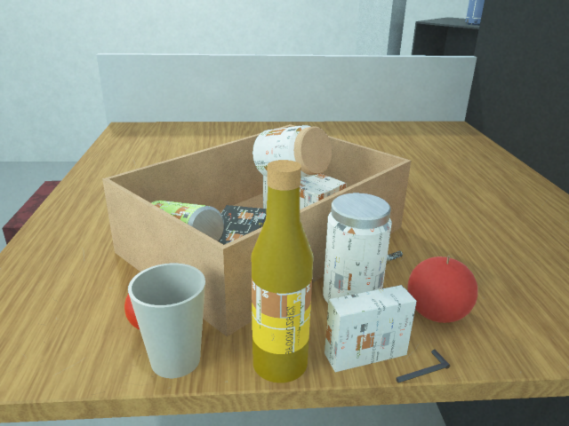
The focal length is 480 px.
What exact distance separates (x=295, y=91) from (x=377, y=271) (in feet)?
2.76

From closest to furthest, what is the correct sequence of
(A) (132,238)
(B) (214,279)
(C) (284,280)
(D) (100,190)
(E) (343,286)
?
(C) (284,280) → (B) (214,279) → (E) (343,286) → (A) (132,238) → (D) (100,190)

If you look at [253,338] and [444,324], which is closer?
[253,338]

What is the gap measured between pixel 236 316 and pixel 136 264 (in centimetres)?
19.8

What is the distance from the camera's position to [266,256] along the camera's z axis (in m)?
0.44

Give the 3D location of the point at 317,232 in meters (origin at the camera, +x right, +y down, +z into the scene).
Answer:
(0.044, 0.025, 0.627)

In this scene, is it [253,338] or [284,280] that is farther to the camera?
[253,338]

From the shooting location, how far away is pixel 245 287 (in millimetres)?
557

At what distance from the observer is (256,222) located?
0.66m

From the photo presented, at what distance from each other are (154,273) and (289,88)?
906 millimetres

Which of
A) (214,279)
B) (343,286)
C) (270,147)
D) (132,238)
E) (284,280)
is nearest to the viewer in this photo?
(284,280)

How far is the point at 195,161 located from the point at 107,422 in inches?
45.73

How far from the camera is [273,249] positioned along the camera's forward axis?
436mm

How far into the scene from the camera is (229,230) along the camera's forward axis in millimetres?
638

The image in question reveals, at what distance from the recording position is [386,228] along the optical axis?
556mm

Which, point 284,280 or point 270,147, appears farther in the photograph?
point 270,147

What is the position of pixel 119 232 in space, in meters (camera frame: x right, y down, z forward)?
(-0.234, 0.027, 0.683)

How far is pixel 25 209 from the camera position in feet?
6.98

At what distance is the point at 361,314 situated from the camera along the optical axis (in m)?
0.49

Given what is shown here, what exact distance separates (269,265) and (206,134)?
33.44 inches

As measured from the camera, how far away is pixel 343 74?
1.30 metres

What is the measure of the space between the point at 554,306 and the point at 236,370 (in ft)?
1.38

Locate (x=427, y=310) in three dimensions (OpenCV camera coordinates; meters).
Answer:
(0.168, 0.115, 0.566)
